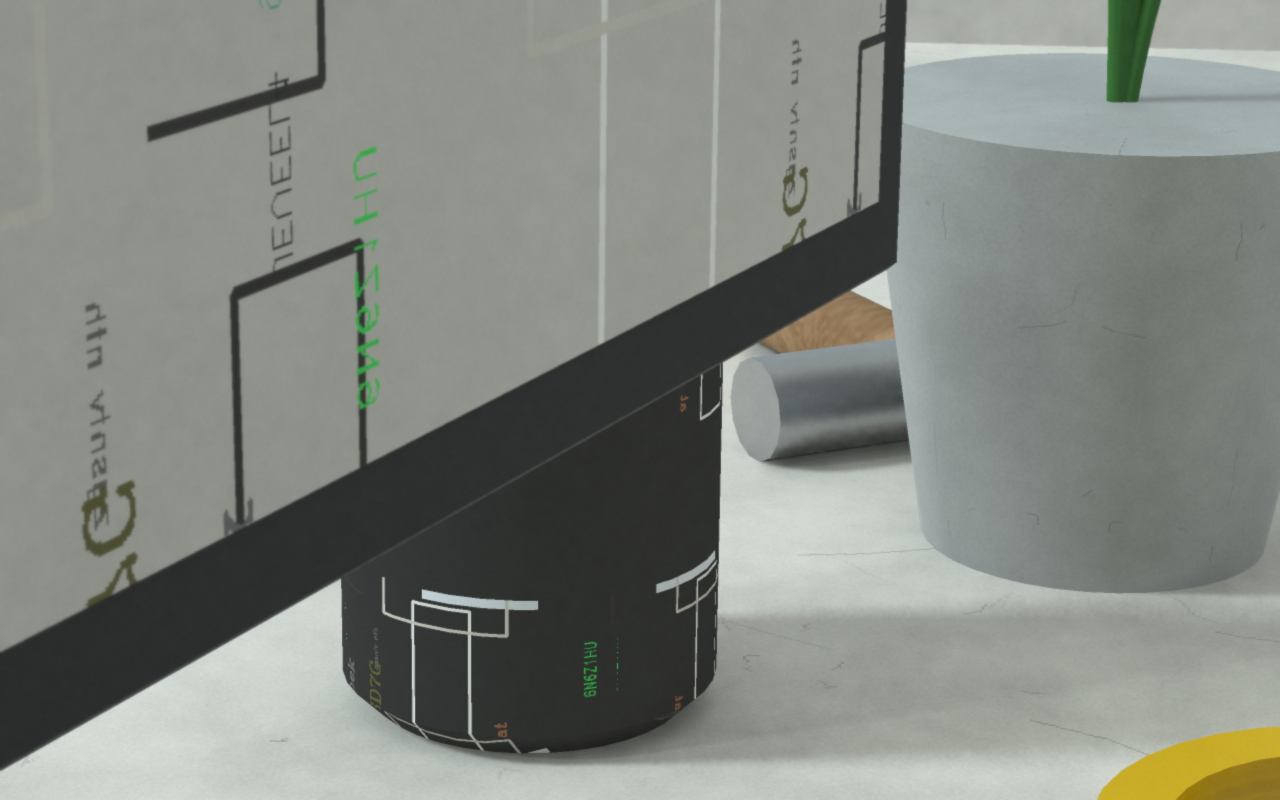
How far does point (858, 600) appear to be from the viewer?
680 millimetres

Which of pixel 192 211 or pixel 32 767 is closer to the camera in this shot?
pixel 192 211

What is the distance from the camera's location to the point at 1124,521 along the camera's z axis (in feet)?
2.226

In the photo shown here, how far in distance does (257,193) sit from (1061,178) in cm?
38.1

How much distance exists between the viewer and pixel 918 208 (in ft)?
2.210

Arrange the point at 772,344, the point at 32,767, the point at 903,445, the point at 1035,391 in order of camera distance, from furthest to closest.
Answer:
the point at 772,344 → the point at 903,445 → the point at 1035,391 → the point at 32,767

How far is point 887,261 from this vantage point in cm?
43.5

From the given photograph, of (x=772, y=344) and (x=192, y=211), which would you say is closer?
(x=192, y=211)

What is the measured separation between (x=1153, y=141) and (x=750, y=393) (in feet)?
0.512

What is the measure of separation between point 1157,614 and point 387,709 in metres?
0.182

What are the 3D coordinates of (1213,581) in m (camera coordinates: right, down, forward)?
(0.132, 0.042, 0.694)

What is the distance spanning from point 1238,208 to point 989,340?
0.062m

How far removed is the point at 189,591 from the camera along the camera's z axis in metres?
0.288

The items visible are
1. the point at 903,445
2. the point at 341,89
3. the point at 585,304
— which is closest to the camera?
the point at 341,89

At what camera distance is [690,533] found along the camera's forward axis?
0.596 m

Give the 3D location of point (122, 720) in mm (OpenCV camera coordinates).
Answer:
(-105, 65, 610)

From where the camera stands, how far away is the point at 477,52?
1.051ft

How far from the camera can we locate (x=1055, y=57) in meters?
0.745

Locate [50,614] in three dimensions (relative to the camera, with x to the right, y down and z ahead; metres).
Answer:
(-0.052, 0.019, 0.268)

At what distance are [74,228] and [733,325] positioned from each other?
0.142 meters

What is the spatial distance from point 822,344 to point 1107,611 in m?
0.171

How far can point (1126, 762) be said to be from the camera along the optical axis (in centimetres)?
59.7

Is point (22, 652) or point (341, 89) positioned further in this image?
point (341, 89)
